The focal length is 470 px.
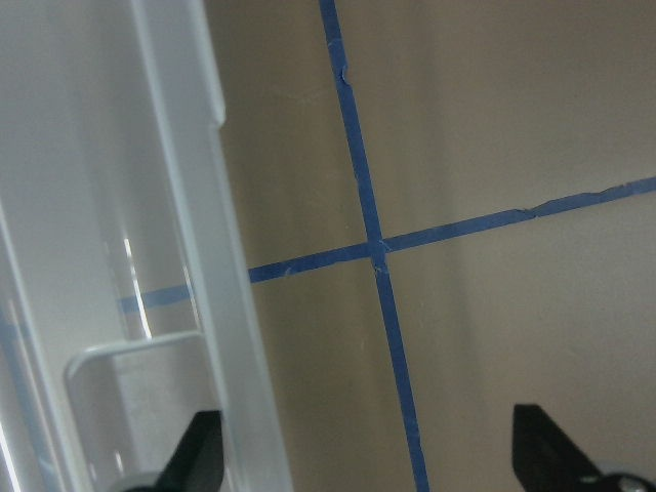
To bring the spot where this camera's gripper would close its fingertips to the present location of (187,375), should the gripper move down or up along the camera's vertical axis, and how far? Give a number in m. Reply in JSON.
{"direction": "down", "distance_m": 0.029}

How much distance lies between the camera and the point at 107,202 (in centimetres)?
29.8

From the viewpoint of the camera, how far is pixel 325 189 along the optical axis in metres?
0.314

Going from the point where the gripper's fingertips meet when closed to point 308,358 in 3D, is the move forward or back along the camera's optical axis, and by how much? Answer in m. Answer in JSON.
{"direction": "forward", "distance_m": 0.167}

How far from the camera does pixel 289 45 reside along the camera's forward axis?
11.81 inches

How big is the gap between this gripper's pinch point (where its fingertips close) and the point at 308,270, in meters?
0.167

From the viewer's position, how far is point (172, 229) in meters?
0.305

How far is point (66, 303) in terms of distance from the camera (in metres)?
0.303

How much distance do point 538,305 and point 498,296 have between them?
0.104 feet

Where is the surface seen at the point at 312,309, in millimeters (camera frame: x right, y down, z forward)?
(-15, 45, 323)

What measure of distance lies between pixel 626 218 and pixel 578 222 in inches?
1.47

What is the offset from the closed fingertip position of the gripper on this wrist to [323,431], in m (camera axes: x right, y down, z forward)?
(-0.018, 0.073, 0.175)

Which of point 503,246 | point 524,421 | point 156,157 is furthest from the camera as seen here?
point 503,246

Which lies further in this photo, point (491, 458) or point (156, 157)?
point (491, 458)

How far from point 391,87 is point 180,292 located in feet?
0.632

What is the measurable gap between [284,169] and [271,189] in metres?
0.015

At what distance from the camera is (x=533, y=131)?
32.5cm

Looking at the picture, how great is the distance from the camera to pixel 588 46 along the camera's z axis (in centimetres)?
32.3

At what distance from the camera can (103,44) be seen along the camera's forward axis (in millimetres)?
287

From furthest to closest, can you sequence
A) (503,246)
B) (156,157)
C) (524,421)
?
(503,246) → (156,157) → (524,421)

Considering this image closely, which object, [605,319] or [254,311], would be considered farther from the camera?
[605,319]

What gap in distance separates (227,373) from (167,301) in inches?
2.47

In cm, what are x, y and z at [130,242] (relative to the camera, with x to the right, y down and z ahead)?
(-13.0, 0.0, 30.3)

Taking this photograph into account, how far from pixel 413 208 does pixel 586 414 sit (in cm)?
20.9

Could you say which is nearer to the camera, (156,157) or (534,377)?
(156,157)

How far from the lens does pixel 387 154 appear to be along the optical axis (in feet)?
1.036

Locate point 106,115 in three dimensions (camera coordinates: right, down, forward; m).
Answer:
(-0.141, -0.079, 0.292)
